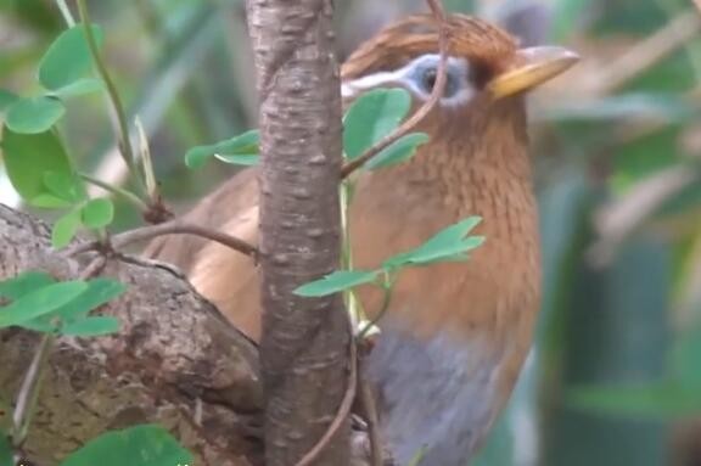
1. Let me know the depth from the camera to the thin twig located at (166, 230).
I'd say 568 mm.
